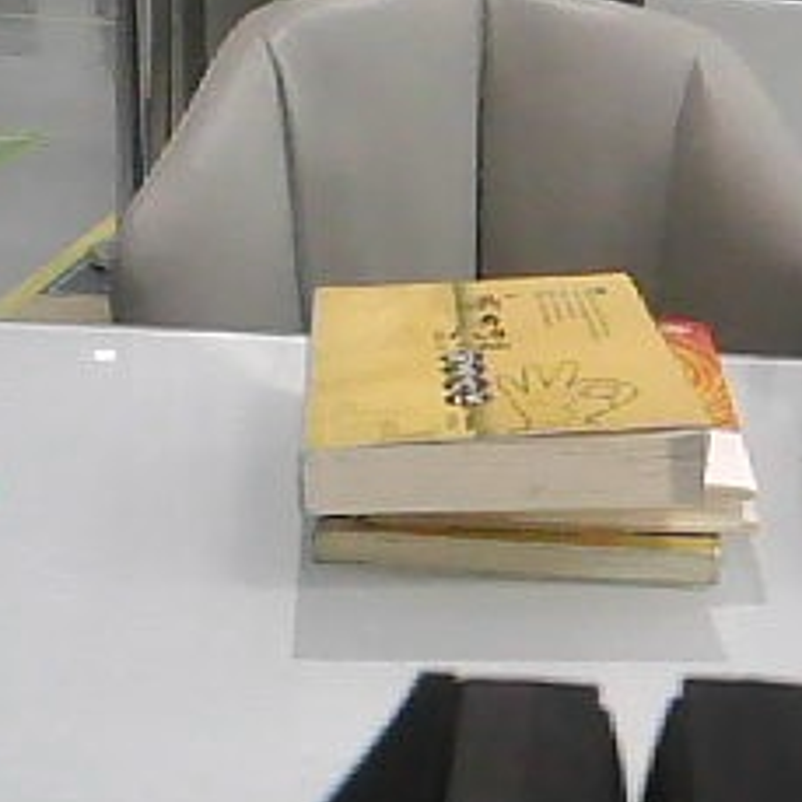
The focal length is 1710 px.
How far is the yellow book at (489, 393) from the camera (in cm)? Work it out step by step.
Real span ≈ 14.3 cm
Endpoints: (308, 397), (696, 390)
Span in pixels = √((696 - 308)² + (397 - 390)²) = 388 px
Distance from the camera = focal length × real span / span in pixels = 1710 × 14.3 / 388 = 63.0 cm
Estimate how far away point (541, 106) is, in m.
1.189
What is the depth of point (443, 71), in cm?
117.7
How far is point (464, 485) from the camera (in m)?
0.595
